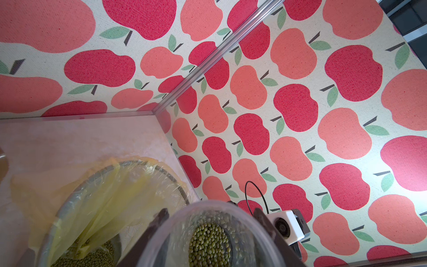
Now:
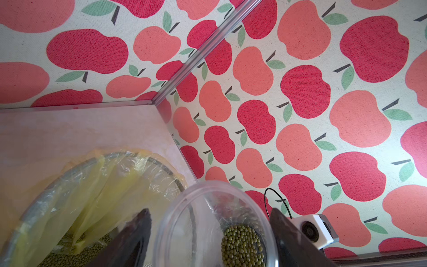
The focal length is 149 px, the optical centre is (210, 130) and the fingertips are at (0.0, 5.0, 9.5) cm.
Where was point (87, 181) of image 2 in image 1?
[104, 185]
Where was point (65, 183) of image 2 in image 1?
[89, 187]
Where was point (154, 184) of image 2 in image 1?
[160, 190]
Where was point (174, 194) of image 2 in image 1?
[177, 200]
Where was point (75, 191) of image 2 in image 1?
[94, 195]
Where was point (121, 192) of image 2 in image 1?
[130, 197]
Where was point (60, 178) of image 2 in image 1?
[86, 182]
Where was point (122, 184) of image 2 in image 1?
[132, 189]
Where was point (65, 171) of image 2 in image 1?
[89, 176]
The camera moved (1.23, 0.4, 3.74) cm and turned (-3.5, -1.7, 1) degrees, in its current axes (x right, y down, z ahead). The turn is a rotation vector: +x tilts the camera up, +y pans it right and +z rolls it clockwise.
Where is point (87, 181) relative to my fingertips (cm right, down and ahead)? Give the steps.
Same point in image 1: (104, 185)
Lens distortion: small
With the camera's turn undone = (104, 185) rotated by (3.5, 1.7, -1) degrees = (113, 176)
Disparity in x = 113 − 87 = 26 px
Pixels from centre = 113 − 210 = -97 px
Depth = (focal length × move right − pixels from centre × move ahead) ÷ disparity = (149 × 1.23 − (-97) × 3.74) ÷ 26 = (183.27 − (-362.78)) ÷ 26 = 546.05 ÷ 26 = 21.0 cm
Right of the camera ≈ -17.4 cm
Down from the camera ≈ 6.6 cm
Offset = (right, down, depth) − fingertips = (-17.4, 6.6, 21.0) − (0.0, 5.0, 9.5) = (-17.4, 1.6, 11.5) cm
If I closed now, would that point be between the fingertips? no
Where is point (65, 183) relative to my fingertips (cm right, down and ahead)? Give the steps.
Same point in image 1: (89, 187)
Lens distortion: small
With the camera's turn undone = (89, 187) rotated by (3.5, 1.7, -1) degrees = (99, 178)
Disparity in x = 99 − 65 = 34 px
Pixels from centre = 99 − 210 = -111 px
Depth = (focal length × move right − pixels from centre × move ahead) ÷ disparity = (149 × 1.23 − (-111) × 3.74) ÷ 34 = (183.27 − (-415.14)) ÷ 34 = 598.41 ÷ 34 = 17.6 cm
Right of the camera ≈ -17.2 cm
Down from the camera ≈ 5.9 cm
Offset = (right, down, depth) − fingertips = (-17.2, 5.9, 17.6) − (0.0, 5.0, 9.5) = (-17.2, 0.9, 8.1) cm
If I closed now, would that point be between the fingertips? no
